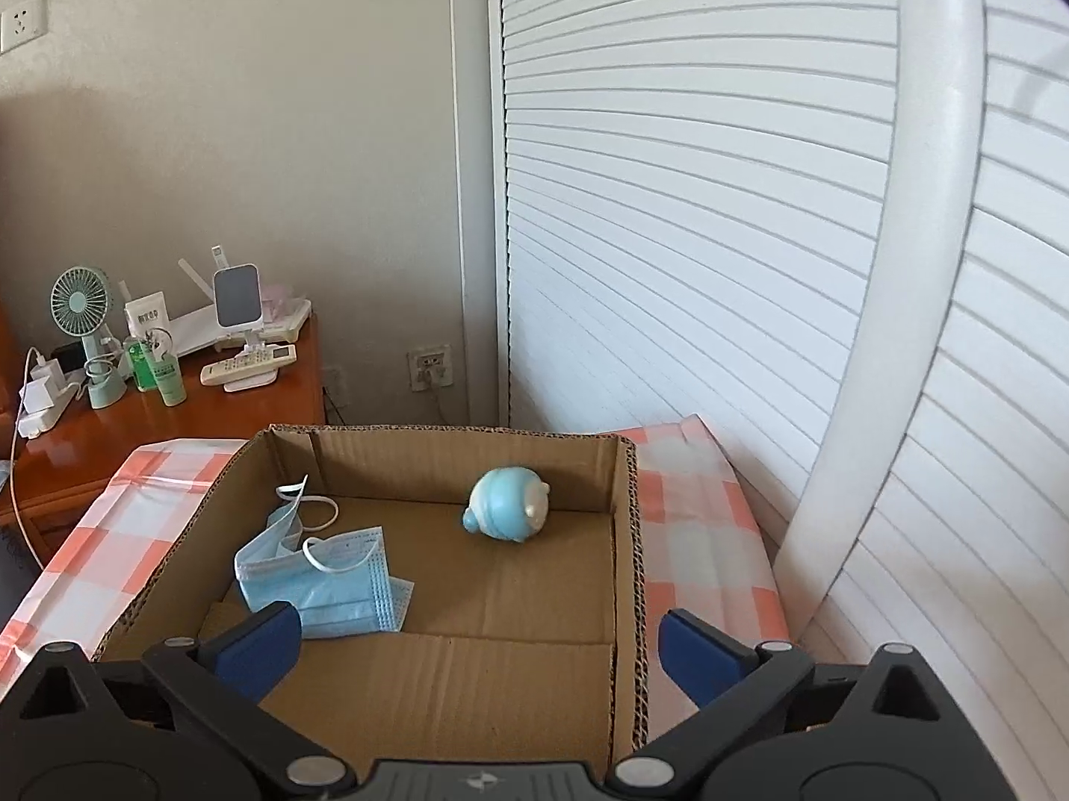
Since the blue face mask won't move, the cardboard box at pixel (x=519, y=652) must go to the left in the image to meet it.
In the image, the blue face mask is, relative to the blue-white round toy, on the left.
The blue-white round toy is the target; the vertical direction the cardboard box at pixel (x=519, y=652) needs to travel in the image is up.
